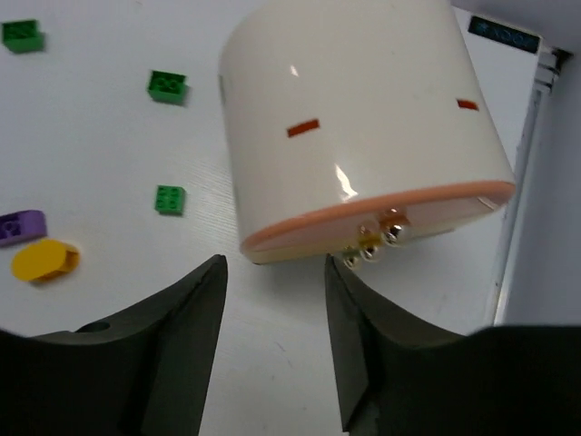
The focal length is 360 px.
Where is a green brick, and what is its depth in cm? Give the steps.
Position in the image: (170, 197)
Opposite edges: (155, 199), (183, 201)
Apparent size = sqrt((183 - 155)^2 + (201 - 199)^2) = 28 px
Actual size ≈ 3.4 cm
Depth = focal length * actual size / apparent size = 360 * 3.4 / 28 = 43.7 cm
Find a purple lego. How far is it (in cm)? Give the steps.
Position in the image: (23, 226)
Opposite edges: (17, 212), (24, 240)
Apparent size = sqrt((24 - 17)^2 + (240 - 212)^2) = 29 px
Actual size ≈ 3.6 cm
Depth = focal length * actual size / apparent size = 360 * 3.6 / 29 = 44.7 cm
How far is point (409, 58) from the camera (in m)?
0.24
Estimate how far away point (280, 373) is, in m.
0.43
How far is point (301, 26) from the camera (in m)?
0.24
